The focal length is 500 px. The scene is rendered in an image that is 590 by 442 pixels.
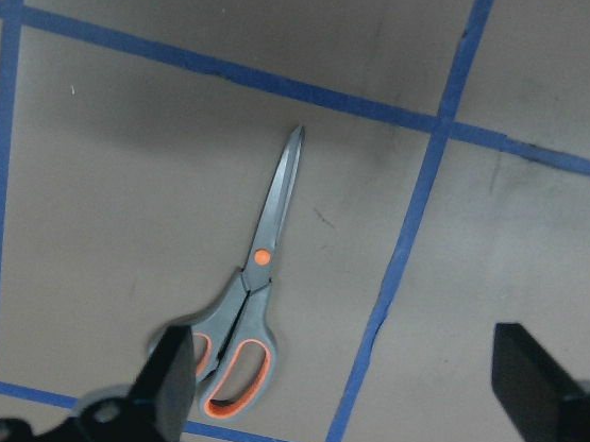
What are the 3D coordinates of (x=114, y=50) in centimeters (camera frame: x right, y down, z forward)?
(-9.7, -9.2, 26.8)

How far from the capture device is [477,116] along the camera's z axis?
0.276 metres

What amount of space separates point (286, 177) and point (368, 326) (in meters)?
0.112

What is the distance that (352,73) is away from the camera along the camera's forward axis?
0.270 m

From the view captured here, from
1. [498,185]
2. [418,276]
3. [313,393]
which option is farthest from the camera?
[313,393]

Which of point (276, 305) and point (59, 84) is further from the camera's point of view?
point (276, 305)

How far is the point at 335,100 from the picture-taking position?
0.275 meters

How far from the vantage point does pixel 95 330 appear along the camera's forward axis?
32.5 centimetres

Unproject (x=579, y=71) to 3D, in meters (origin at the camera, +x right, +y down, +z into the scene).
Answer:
(0.157, -0.082, 0.268)

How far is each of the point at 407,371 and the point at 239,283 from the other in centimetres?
12.8

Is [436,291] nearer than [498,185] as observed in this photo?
No

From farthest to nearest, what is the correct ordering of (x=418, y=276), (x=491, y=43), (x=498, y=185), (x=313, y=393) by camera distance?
(x=313, y=393) → (x=418, y=276) → (x=498, y=185) → (x=491, y=43)

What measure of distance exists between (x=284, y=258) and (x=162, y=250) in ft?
0.245

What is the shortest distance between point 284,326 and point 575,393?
0.754 feet

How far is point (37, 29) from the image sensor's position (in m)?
0.265

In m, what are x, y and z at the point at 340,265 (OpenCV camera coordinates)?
(0.028, 0.027, 0.308)

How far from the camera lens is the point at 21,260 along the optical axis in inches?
12.19

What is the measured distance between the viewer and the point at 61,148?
286 millimetres

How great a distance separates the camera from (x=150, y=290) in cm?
31.5

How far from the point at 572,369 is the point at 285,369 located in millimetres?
193

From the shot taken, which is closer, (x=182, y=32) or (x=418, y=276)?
(x=182, y=32)

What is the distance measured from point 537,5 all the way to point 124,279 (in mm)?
284

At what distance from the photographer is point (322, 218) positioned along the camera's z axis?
11.73 inches
